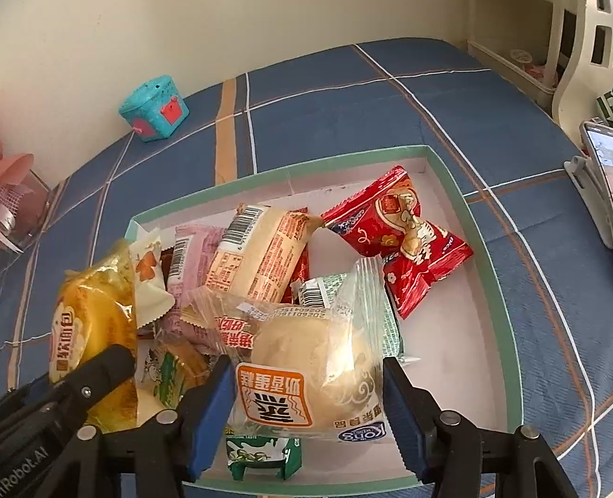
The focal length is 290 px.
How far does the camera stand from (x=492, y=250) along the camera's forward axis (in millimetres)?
190

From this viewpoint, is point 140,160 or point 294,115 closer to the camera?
point 294,115

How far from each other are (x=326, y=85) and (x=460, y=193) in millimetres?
263

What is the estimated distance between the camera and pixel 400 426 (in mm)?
75

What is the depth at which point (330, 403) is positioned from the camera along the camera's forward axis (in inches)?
3.46

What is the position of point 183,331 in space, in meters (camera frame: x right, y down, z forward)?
(-0.083, 0.054, 0.177)

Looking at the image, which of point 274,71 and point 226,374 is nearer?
point 226,374

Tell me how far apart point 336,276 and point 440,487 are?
0.430 ft

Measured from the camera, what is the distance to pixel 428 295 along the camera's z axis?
0.182 m

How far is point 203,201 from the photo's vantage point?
0.256 meters

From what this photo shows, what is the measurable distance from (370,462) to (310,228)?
162 mm

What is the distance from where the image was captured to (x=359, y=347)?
0.099m

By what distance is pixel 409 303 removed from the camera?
0.162 metres

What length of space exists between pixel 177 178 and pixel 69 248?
8.45 inches

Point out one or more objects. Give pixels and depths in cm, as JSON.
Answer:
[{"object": "barcode", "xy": [243, 228], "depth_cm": 18.2}, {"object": "small green packet", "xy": [261, 455], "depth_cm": 12.9}, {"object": "round cake packet", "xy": [312, 366], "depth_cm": 9.3}, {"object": "shiny red packet", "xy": [396, 238], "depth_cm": 16.4}]

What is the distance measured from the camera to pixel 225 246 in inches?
6.92

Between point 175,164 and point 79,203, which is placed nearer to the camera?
point 175,164

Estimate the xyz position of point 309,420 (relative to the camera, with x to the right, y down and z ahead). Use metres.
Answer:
(0.001, 0.061, 0.090)
